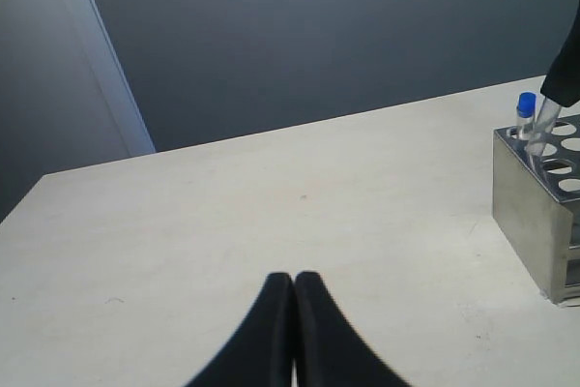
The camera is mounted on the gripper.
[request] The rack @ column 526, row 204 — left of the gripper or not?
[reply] no
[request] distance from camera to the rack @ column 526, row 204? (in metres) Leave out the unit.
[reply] 0.362
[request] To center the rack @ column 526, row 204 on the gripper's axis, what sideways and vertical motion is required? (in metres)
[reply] right by 0.179 and down by 0.071
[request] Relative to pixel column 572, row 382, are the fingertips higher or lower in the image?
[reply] higher
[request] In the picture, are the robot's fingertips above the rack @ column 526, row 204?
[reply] no
